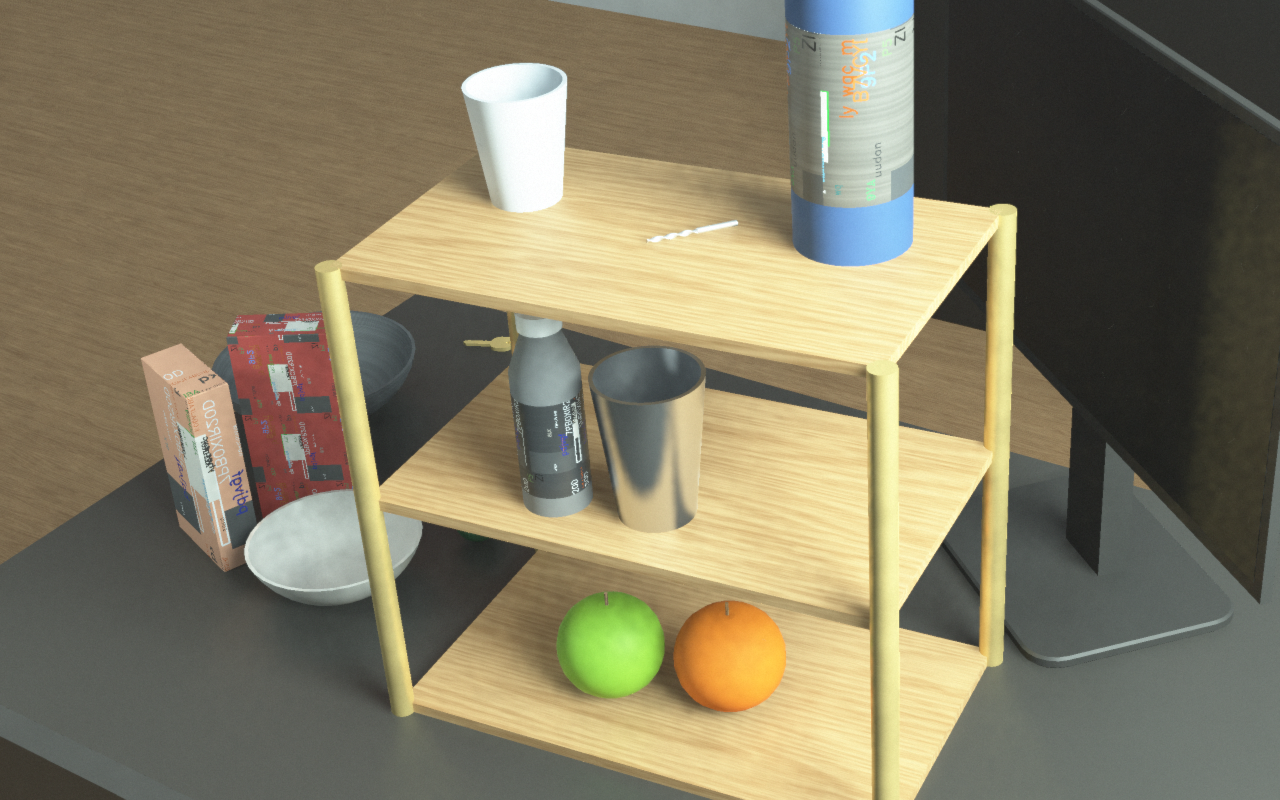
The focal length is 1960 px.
1. Which sits in front relative to the camera, the spot at pixel (1101, 444) or the spot at pixel (863, 624)? Tell me briefly.
The spot at pixel (863, 624), by the look of it.
2. What is the distance between the camera and the cup at (651, 433)? Tell me briefly.
Approximately 1.24 m.
3. Kindly provide the distance between the bottle at (549, 419) and the cup at (651, 433). Tell me briefly.
Estimated: 0.08 m.
4. Distance of the spot at pixel (726, 786) relative to the spot at pixel (712, 607)? Tell me briefly.
About 0.13 m.
5. Please estimate how far the spot at pixel (863, 624) lies from the spot at pixel (966, 97). Tell me briefly.
0.53 m or so.
